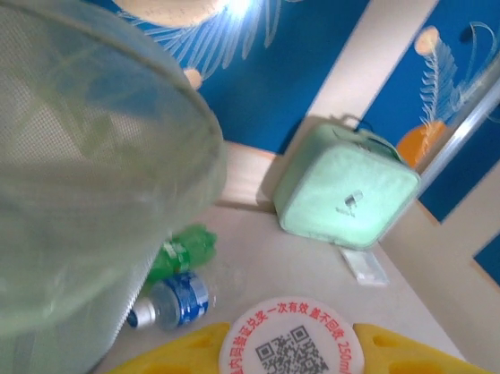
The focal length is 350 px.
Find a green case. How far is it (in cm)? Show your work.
Position in the image: (344, 198)
Edge pixels: (287, 161), (398, 216)
Span in the image = sqrt((398 - 287)^2 + (216 - 161)^2) = 124 px
Actual span ≈ 27.4 cm
Distance from the camera = focal length * actual span / span in the image = 350 * 27.4 / 124 = 77.3 cm
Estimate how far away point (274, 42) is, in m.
0.55
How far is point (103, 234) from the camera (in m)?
0.17
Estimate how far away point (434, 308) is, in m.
0.86
